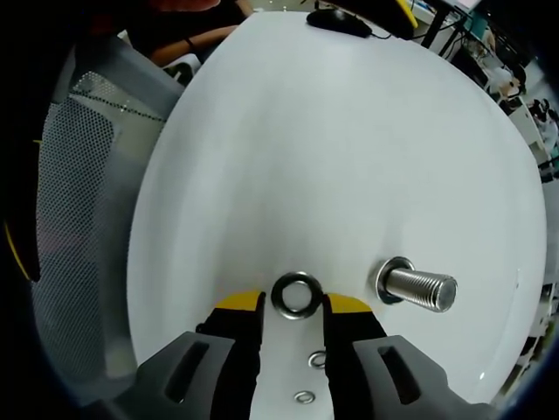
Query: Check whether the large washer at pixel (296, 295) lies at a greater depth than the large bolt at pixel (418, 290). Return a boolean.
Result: true
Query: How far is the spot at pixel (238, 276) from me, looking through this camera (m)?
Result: about 0.13 metres
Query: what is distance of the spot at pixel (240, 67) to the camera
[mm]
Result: about 163 millimetres
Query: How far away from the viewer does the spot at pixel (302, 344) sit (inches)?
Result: about 5 inches
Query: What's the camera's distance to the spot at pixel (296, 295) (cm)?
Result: about 12 centimetres
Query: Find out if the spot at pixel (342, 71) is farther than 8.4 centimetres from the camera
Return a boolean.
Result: true
